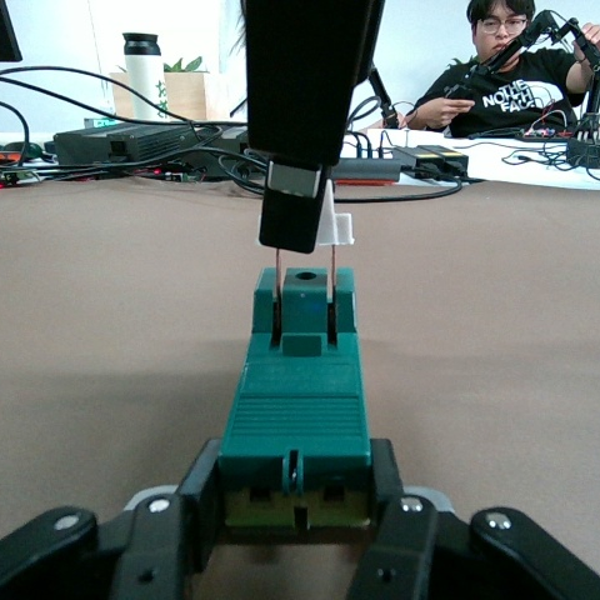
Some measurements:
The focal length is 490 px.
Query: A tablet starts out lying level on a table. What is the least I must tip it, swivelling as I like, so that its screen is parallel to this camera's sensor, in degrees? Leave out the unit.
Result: 66
